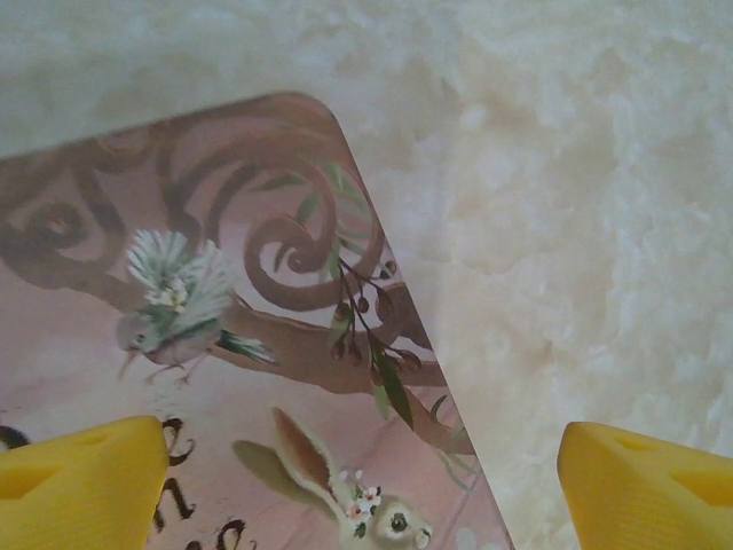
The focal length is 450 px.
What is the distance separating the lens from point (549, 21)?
0.268 metres

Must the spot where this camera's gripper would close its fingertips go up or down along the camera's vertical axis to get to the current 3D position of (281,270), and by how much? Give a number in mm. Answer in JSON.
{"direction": "up", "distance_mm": 36}

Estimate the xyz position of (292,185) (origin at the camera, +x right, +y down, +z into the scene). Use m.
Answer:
(-0.018, -0.025, 0.121)

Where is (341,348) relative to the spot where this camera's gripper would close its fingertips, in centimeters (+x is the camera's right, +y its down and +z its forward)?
(-0.5, -1.6, 2.5)

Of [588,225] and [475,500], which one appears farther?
[588,225]

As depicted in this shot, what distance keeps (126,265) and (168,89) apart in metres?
0.128

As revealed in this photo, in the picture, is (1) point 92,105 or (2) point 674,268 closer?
(1) point 92,105

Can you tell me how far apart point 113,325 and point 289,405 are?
1.81 inches

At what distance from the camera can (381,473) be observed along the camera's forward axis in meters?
0.117

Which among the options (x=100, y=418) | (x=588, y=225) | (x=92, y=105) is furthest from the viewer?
(x=588, y=225)

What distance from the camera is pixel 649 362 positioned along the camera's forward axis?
25.1cm

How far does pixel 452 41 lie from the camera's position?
0.248 metres

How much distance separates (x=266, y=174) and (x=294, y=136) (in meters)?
0.014

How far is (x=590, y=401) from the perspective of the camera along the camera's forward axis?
23.7 centimetres

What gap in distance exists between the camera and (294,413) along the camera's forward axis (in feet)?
0.373

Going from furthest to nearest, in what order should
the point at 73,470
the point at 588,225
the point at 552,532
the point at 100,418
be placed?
the point at 588,225 → the point at 552,532 → the point at 100,418 → the point at 73,470

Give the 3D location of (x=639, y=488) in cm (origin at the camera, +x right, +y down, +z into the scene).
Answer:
(4.3, 3.2, 6.9)

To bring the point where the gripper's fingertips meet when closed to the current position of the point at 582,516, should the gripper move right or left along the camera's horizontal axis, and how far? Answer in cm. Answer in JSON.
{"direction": "right", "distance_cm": 4.2}

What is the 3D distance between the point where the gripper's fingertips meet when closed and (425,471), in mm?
36

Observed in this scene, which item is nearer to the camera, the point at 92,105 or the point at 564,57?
the point at 92,105

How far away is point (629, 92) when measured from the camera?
0.277m

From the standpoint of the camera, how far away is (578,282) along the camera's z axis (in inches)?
9.69

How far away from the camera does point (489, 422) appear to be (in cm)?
22.0

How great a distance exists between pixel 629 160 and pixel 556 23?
3.71 inches

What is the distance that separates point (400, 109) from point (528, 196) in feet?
0.276

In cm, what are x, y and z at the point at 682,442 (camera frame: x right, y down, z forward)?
(18.0, 9.2, 24.9)

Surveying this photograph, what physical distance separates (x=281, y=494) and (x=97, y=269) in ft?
0.230
